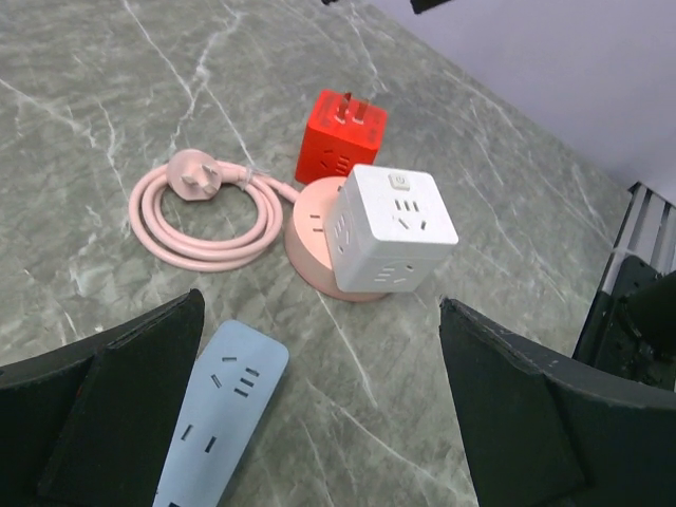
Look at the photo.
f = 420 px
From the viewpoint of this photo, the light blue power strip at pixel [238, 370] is 22.2 cm away.
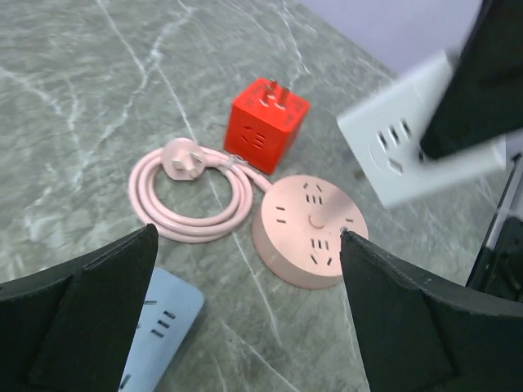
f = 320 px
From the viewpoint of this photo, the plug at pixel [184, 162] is 27.3 cm away.
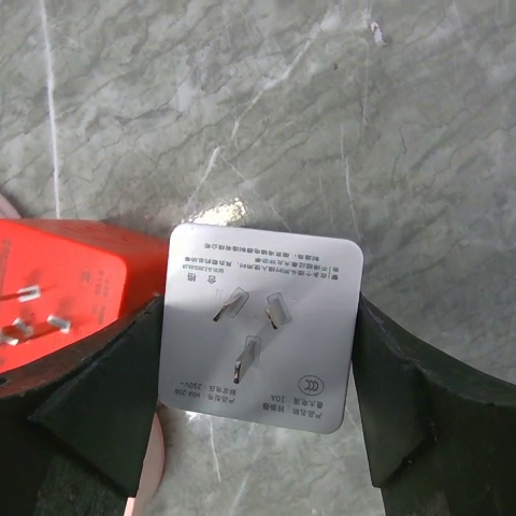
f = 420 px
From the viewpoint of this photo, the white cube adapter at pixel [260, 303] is 12.9 cm away.
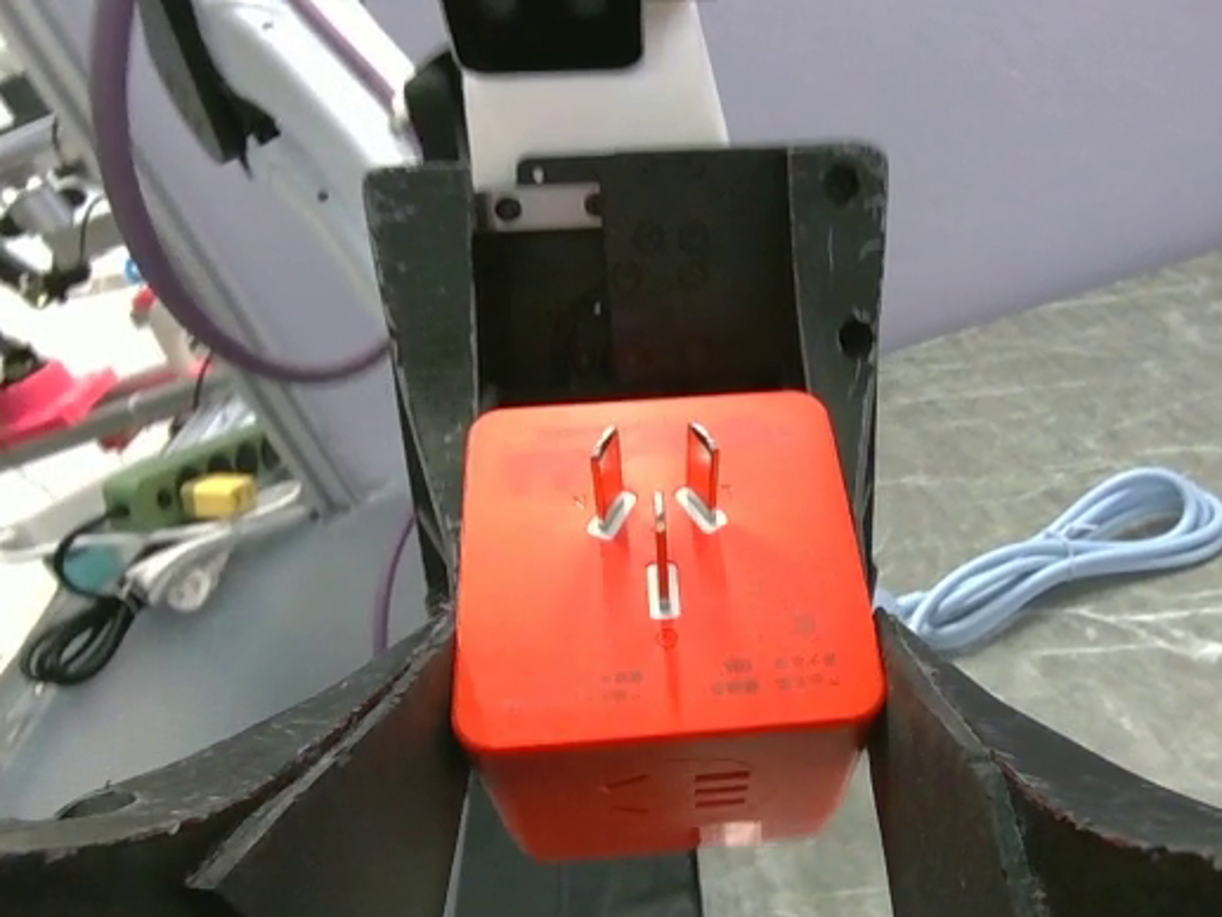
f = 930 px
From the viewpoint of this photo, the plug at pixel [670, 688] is 12.6 cm away.
